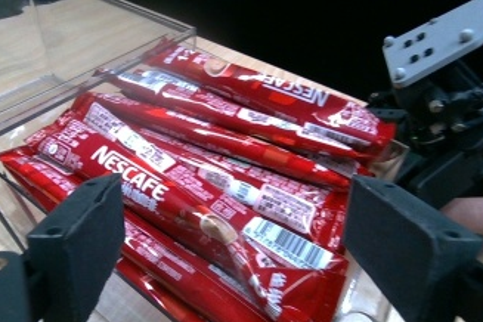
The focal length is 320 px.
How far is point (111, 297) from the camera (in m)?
0.148
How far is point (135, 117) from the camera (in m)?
0.164
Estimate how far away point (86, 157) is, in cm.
13.5
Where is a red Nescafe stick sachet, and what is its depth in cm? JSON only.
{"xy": [328, 114], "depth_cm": 16.1}
